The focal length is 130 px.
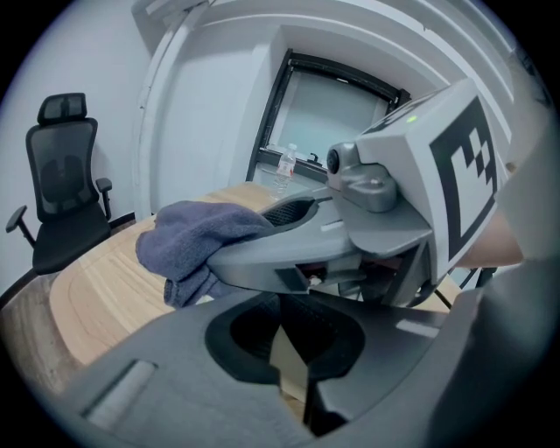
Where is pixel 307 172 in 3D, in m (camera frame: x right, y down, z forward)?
(0.205, -0.365, 0.942)

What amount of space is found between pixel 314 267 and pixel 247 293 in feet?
0.15

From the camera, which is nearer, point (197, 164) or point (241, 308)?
point (241, 308)

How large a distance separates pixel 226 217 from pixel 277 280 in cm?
6.0

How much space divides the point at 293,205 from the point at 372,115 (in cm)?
121.3

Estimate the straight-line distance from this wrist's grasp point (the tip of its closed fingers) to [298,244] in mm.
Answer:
52

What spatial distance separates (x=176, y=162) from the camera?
820mm

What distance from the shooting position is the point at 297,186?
1.04 m

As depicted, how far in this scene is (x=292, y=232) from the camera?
0.09 m

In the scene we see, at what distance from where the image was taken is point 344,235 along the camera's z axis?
0.07 meters

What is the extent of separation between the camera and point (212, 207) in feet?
0.36

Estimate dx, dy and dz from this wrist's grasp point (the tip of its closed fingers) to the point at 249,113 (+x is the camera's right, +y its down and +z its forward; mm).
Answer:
(-189, -704, 541)

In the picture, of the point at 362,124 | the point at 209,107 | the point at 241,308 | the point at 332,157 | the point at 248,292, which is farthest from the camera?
the point at 362,124

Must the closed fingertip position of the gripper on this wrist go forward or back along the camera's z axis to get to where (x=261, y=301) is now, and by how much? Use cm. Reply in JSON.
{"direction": "back", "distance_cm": 4.7}

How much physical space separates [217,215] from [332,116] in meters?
1.14

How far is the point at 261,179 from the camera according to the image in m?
1.08

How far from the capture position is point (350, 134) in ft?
2.70

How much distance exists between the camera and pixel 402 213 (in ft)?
0.17

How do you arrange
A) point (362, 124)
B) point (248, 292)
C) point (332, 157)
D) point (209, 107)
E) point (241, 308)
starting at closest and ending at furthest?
1. point (241, 308)
2. point (248, 292)
3. point (332, 157)
4. point (209, 107)
5. point (362, 124)

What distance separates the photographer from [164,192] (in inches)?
37.95

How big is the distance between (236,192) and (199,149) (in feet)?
1.96

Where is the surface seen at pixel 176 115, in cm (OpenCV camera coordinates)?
(-78.3, -80.1, 67.9)

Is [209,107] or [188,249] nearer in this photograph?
[188,249]

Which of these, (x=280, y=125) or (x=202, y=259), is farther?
(x=280, y=125)

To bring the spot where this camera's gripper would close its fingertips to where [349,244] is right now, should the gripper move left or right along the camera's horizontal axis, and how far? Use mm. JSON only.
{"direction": "right", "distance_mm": 28}

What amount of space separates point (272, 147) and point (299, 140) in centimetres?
21.8

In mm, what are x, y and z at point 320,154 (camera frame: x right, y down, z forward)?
(312, -518, 929)
